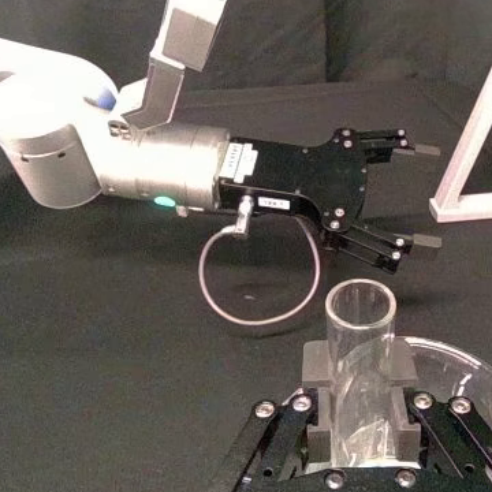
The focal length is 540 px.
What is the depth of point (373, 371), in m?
0.14
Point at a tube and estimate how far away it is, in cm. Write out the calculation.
Location: (361, 306)
Endpoints: (330, 373), (390, 373)
Span in pixels = 390 − 330 = 60 px
Physical span ≈ 1.6 cm
Depth = focal length × physical span / span in pixels = 540 × 1.6 / 60 = 14.4 cm
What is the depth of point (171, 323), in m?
0.40
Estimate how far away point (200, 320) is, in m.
0.40
